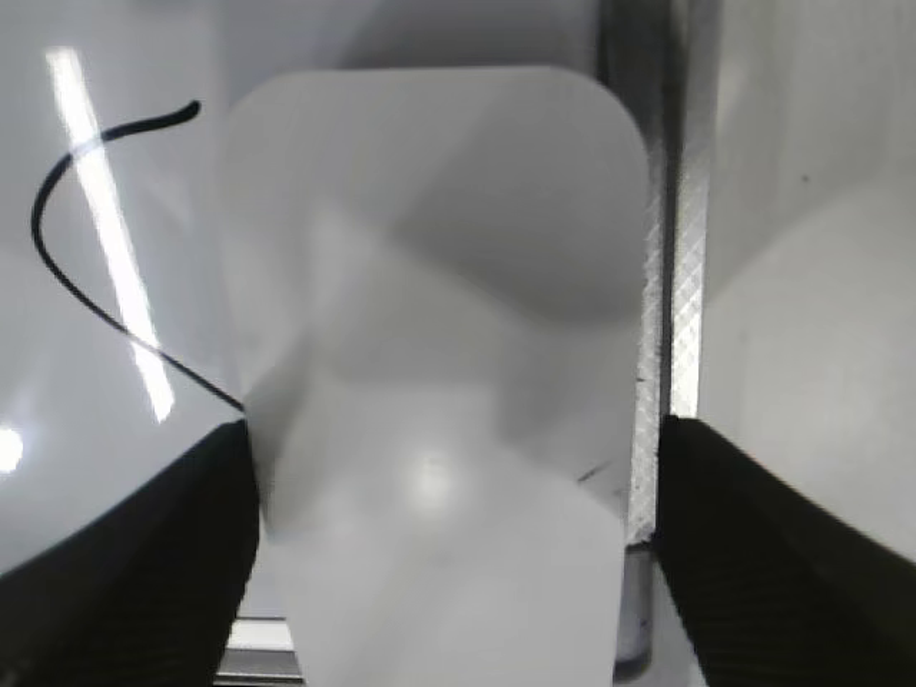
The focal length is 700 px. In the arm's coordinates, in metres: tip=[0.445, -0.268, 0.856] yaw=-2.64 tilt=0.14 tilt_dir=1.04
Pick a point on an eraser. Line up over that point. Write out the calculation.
Eraser: pixel (430, 331)
Where the gripper would land: (454, 464)
Error right in the image: about -0.002 m
Error up in the image: about 0.031 m
Image right, in the arm's axes = (cos(yaw), sin(yaw)) = (cos(-2.64), sin(-2.64)) = (-0.877, -0.481)
Image up, in the arm's axes = (-sin(yaw), cos(yaw)) = (0.481, -0.877)
Move = error right * image right + error up * image up = -0.002 * (-0.877, -0.481) + 0.031 * (0.481, -0.877) = (0.017, -0.026) m
Goal = tip + move = (0.445, -0.268) + (0.017, -0.026) = (0.462, -0.294) m
Length of the move = sqrt(0.017^2 + (-0.026)^2) = 0.031 m
Lined up before the move (within 0.02 m)? 0.031 >= 0.02, so no
